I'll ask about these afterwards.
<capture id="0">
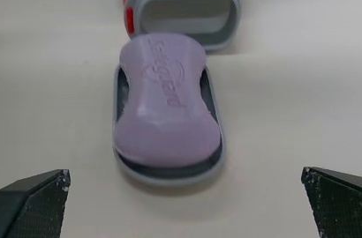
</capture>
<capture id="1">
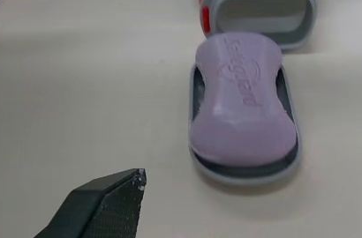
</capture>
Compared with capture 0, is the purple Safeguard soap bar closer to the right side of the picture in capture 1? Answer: yes
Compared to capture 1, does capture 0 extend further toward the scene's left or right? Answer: right
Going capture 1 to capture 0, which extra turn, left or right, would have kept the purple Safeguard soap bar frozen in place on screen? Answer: left
